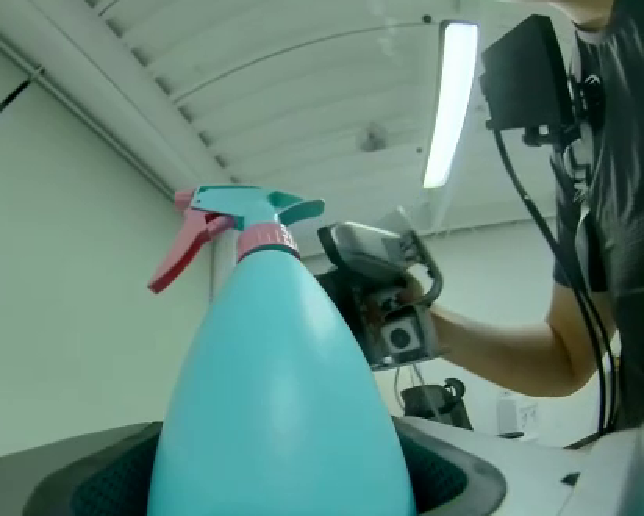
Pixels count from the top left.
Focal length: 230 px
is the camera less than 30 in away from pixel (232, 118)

no

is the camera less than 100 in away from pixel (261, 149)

yes

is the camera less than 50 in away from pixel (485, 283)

no

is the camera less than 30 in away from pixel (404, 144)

no

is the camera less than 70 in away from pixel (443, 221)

no

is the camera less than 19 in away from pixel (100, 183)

no

